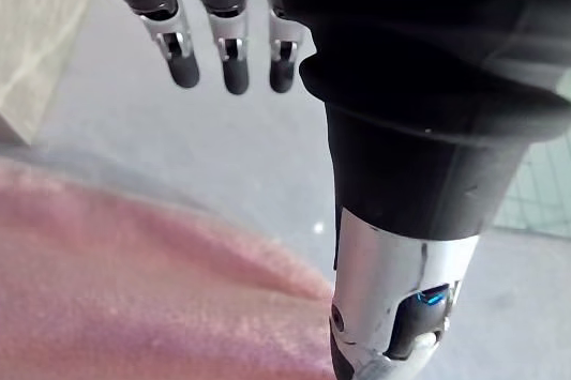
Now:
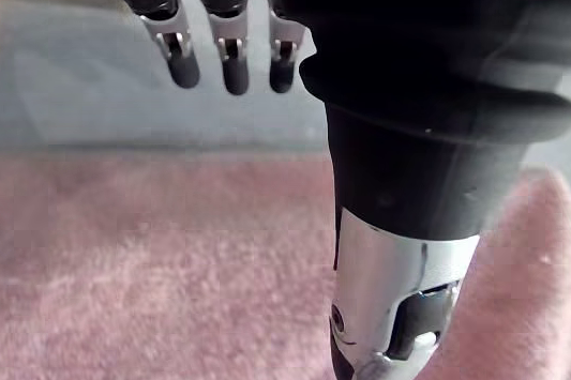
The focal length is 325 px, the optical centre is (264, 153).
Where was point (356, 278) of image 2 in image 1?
on the gripper
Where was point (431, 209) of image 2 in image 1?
on the gripper
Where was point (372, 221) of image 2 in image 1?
on the gripper
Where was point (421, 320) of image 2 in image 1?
on the gripper
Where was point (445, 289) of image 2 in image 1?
on the gripper
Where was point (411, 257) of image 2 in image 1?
on the gripper
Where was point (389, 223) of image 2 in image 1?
on the gripper
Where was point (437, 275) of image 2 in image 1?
on the gripper
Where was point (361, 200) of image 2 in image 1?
on the gripper
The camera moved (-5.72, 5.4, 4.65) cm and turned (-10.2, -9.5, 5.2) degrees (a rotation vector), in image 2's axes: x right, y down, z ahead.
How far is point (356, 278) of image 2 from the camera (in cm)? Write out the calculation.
Same point in image 1: it moves with the camera, so can't triangulate
Estimated depth ≈ 8.1 cm
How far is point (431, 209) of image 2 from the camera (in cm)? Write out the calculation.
Same point in image 1: it moves with the camera, so can't triangulate
Estimated depth ≈ 6.7 cm
